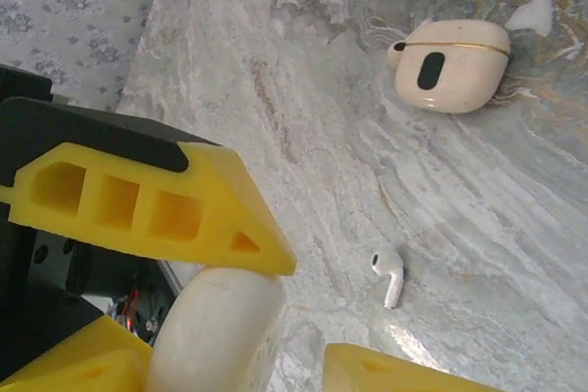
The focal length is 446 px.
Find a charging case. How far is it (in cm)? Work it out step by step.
Position in the image: (450, 65)
Opposite edges: (394, 67), (506, 67)
Size in pixels = 506 - 394 = 112 px
Real size ≈ 5.5 cm
Distance = focal length × real size / size in pixels = 446 × 5.5 / 112 = 21.9 cm
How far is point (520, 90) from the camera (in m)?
0.207
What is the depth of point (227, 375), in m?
0.083
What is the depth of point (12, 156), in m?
0.089
